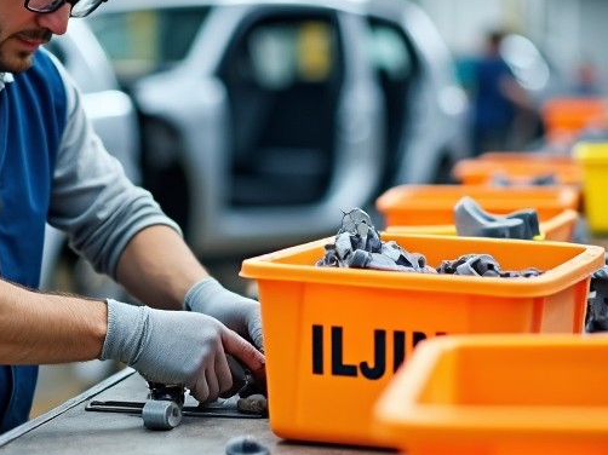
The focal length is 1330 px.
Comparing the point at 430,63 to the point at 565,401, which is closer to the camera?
the point at 565,401

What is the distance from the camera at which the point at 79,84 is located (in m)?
4.51

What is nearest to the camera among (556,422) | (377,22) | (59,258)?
(556,422)

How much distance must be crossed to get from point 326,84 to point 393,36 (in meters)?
0.58

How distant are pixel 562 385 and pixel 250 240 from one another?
19.6ft

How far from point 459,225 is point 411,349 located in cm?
65

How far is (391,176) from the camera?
27.5 feet

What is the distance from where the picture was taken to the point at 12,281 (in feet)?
6.75

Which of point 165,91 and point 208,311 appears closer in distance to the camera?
point 208,311

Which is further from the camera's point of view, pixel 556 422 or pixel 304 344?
pixel 304 344

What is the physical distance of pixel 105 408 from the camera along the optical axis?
186 cm

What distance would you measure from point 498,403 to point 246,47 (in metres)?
7.18

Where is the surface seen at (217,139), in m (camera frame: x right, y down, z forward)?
(-0.45, -0.45, 6.85)

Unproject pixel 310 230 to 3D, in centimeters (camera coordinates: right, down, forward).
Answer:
(4, 2, 745)

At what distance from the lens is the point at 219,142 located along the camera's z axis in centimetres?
687

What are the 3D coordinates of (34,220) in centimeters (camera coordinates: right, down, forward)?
(-44, -1, 213)

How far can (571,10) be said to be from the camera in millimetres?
34382

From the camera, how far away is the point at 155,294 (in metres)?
2.25

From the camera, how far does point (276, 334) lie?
65.0 inches

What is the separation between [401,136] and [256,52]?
1080 millimetres

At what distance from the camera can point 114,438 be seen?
1.68 metres

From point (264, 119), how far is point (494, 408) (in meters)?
7.24

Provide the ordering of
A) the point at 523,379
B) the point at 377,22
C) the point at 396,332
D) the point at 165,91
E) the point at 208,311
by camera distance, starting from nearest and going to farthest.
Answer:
the point at 523,379
the point at 396,332
the point at 208,311
the point at 165,91
the point at 377,22
